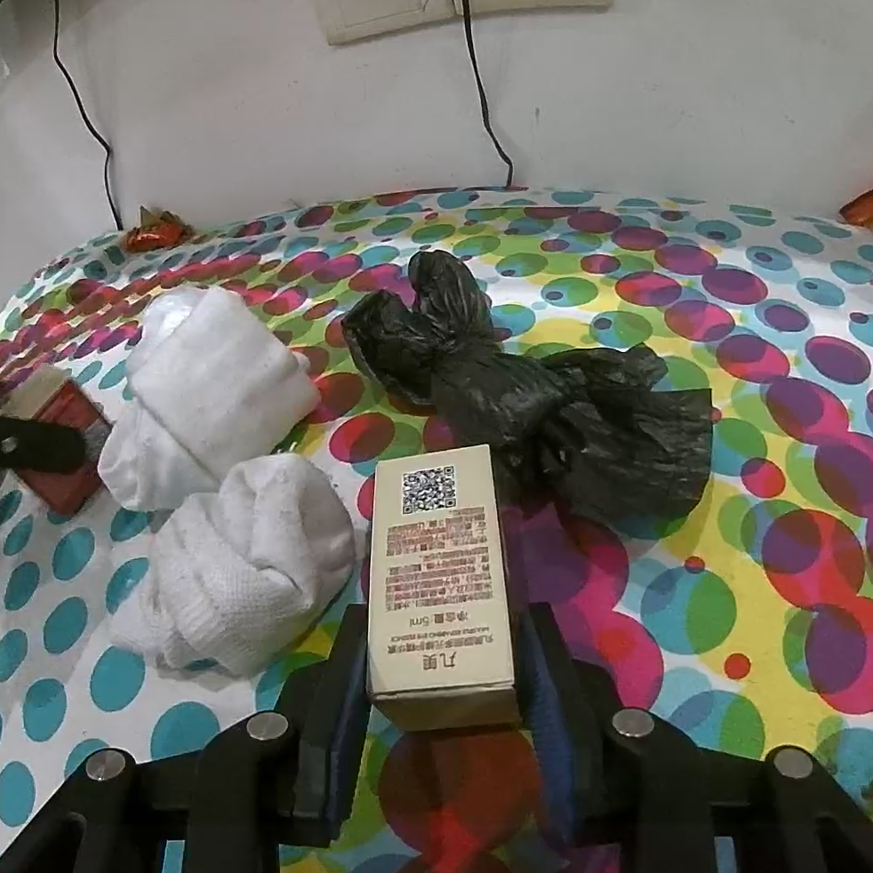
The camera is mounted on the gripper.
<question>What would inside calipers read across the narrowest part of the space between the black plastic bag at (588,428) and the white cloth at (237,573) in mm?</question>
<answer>33</answer>
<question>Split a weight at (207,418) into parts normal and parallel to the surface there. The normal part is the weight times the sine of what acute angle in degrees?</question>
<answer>27</answer>
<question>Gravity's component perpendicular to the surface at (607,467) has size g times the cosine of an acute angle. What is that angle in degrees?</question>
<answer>15</answer>
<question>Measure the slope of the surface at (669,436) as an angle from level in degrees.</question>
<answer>16</answer>
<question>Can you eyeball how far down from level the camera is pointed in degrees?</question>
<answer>44</answer>
